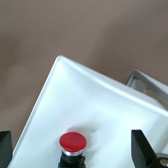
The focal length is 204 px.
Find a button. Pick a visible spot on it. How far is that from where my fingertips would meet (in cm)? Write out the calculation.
Where the fingertips would meet: at (71, 134), depth ≈ 16.4 cm
Button: at (71, 149), depth ≈ 27.0 cm
Ahead = object depth − fingertip depth = 27.0 − 16.4 = 10.6 cm
Right of the fingertips ≈ -0.7 cm
Down from the fingertips ≈ 6.0 cm
Distance = √(ahead² + right² + down²) = √(10.6² + (-0.7)² + 6.0²) = 12.2 cm
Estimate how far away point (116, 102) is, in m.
0.284
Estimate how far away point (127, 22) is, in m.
0.418
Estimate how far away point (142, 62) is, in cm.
43.5
